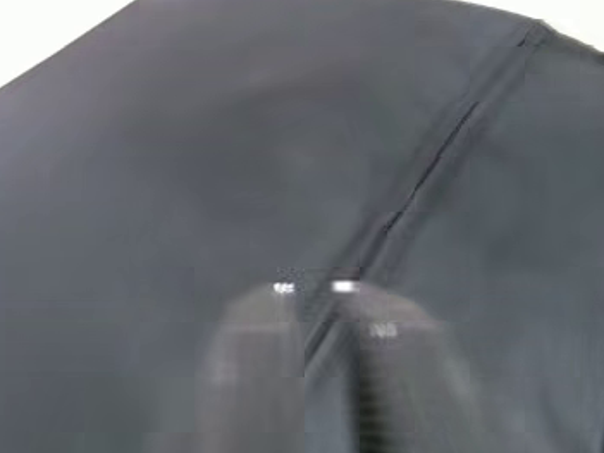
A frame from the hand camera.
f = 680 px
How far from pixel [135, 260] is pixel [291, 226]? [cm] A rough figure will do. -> 5 centimeters
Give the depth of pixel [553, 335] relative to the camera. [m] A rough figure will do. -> 0.21 meters
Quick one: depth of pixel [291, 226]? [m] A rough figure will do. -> 0.23 meters
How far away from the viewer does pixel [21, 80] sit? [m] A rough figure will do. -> 0.31 meters
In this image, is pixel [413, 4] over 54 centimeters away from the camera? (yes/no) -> no
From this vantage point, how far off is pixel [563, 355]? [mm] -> 203 millimeters
